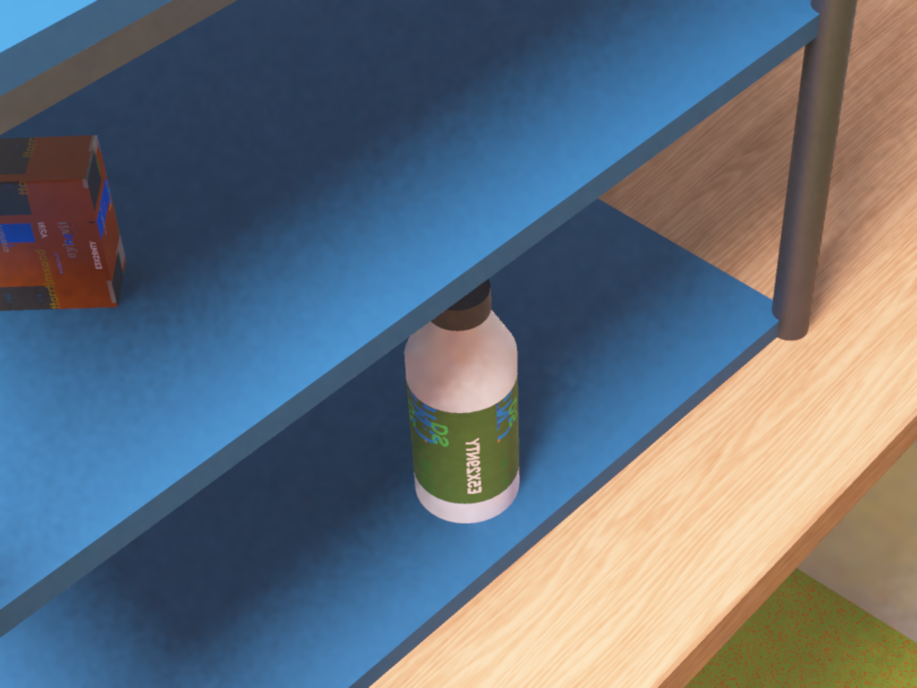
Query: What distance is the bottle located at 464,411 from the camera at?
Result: Somewhere near 32.1 inches.
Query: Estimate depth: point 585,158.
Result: Approximately 29.7 inches.
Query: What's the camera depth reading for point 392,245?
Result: Looks like 28.3 inches.
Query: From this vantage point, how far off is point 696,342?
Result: Approximately 37.6 inches.
